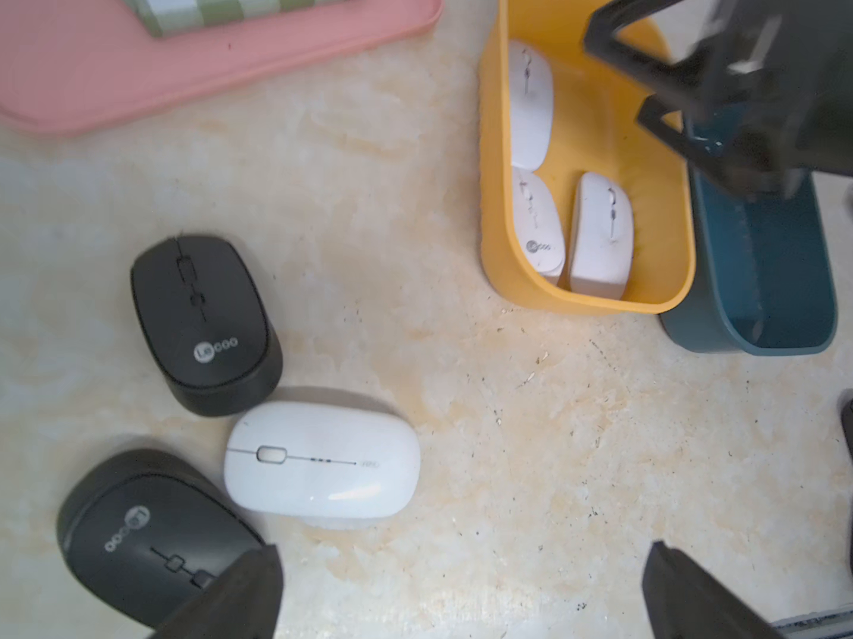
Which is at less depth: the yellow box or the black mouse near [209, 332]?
black mouse
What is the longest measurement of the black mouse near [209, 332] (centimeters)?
9
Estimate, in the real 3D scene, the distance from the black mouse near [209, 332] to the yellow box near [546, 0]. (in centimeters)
33
